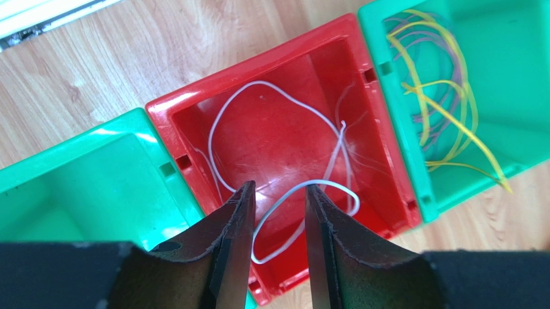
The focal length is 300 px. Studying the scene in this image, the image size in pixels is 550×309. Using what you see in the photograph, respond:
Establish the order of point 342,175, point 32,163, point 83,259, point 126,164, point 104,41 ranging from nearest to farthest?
point 83,259
point 32,163
point 104,41
point 126,164
point 342,175

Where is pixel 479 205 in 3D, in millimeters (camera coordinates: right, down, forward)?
(208, 52, 301)

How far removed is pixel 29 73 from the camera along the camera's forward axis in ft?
0.683

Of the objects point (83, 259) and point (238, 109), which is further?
point (238, 109)

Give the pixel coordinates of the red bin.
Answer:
(189, 115)

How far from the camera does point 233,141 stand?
24.1 centimetres

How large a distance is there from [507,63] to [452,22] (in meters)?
0.056

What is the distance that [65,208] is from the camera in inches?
9.19

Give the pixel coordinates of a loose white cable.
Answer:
(211, 130)

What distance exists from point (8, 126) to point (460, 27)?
346mm

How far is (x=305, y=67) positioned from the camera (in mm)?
234

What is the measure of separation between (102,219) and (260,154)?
134 mm

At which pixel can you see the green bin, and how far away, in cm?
(539, 87), 19.8 cm

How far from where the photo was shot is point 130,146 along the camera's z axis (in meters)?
0.230

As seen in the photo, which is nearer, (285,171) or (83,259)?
(83,259)

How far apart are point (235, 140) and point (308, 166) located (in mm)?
66

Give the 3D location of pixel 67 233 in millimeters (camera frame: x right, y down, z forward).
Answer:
(-156, 60, 229)

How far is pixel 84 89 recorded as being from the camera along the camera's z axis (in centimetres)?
21.6

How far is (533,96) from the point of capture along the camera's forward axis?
206 mm

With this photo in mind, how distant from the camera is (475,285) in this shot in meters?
0.030
